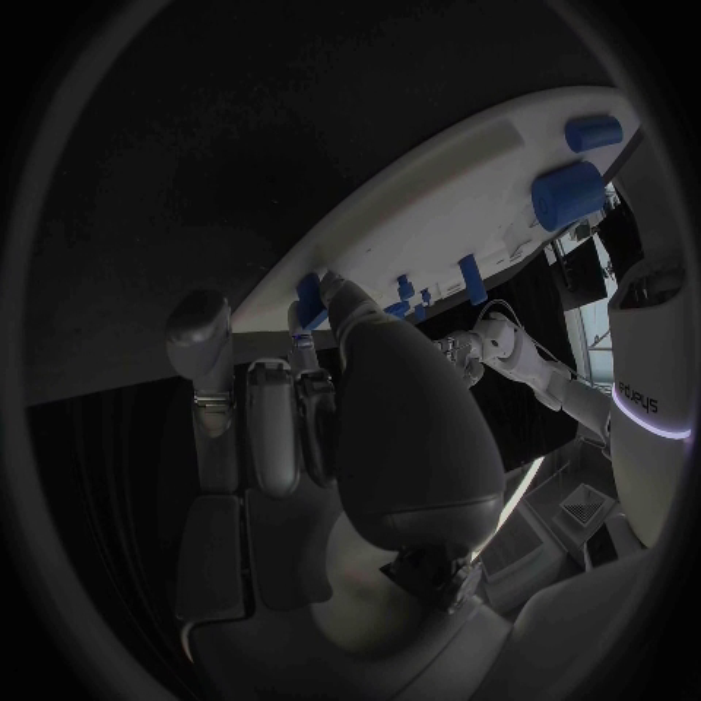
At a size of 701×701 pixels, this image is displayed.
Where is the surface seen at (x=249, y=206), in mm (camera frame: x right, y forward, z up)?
(-42, 70, 49)

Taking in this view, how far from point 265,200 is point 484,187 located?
10.3 centimetres

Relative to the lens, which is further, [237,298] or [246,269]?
[237,298]

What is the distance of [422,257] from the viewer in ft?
0.42

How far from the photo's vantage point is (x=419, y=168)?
0.228ft

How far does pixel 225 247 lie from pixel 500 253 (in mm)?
314

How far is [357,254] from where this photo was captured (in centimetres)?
9.7

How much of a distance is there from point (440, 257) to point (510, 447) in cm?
160.2

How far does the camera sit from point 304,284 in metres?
0.13

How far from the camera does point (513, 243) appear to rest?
151 millimetres

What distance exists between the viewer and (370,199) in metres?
0.08

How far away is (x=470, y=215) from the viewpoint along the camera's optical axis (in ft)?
0.30

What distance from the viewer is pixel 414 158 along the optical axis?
0.07 metres

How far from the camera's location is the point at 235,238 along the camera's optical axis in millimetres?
82

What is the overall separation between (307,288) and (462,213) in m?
0.10

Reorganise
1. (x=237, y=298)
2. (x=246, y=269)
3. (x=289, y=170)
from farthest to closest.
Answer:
(x=237, y=298)
(x=246, y=269)
(x=289, y=170)

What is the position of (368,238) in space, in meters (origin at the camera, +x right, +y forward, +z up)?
(0.011, 0.087, 0.042)

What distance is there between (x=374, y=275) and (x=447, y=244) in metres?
0.06

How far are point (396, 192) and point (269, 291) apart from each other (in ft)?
0.31

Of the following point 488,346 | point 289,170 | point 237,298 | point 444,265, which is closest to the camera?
point 289,170

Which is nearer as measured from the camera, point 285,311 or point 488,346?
point 285,311

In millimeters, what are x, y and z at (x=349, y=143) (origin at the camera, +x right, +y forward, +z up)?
(2, 61, 64)

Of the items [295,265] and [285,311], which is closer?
[295,265]
